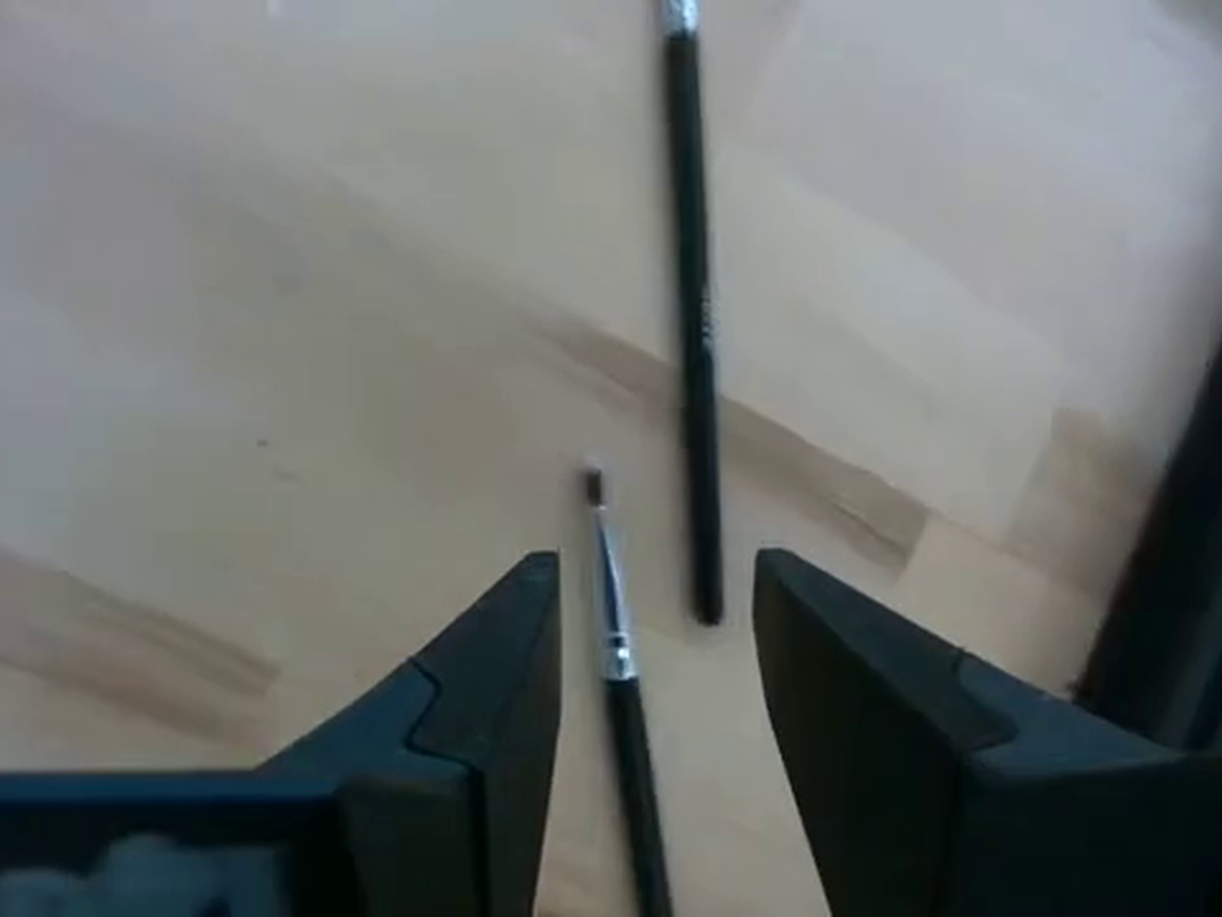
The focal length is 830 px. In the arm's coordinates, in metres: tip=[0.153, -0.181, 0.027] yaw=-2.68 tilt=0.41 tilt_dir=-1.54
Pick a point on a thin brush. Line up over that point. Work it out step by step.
Thin brush: at (612, 635)
Where the gripper would land: (612, 556)
Error right in the picture ≈ 0.000 m
Error up in the picture ≈ -0.015 m
Picture right, in the arm's axes = (cos(yaw), sin(yaw)) = (cos(-2.68), sin(-2.68)) = (-0.895, -0.445)
Picture up, in the arm's axes = (-sin(yaw), cos(yaw)) = (0.445, -0.895)
Move = error right × picture right + error up × picture up = 0.000 × (-0.895, -0.445) + (-0.015) × (0.445, -0.895) = (-0.007, 0.013) m
New position = tip + move = (0.153, -0.181) + (-0.007, 0.013) = (0.146, -0.168) m
Distance to move = √((-0.007)² + 0.013²) = 0.015 m
Lined up before moving (within 0.02 m)? 0.015 < 0.02, so yes
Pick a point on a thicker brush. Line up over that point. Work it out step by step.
Thicker brush: at (691, 332)
Where the gripper would land: (612, 556)
Error right in the picture ≈ 0.014 m
Error up in the picture ≈ 0.040 m
Picture right, in the arm's axes = (cos(yaw), sin(yaw)) = (cos(-2.68), sin(-2.68)) = (-0.895, -0.445)
Picture up, in the arm's axes = (-sin(yaw), cos(yaw)) = (0.445, -0.895)
Move = error right × picture right + error up × picture up = 0.014 × (-0.895, -0.445) + 0.040 × (0.445, -0.895) = (0.005, -0.042) m
New position = tip + move = (0.153, -0.181) + (0.005, -0.042) = (0.158, -0.223) m
Distance to move = √(0.005² + (-0.042)²) = 0.042 m
Lined up before moving (within 0.02 m)? 0.042 ≥ 0.02, so no
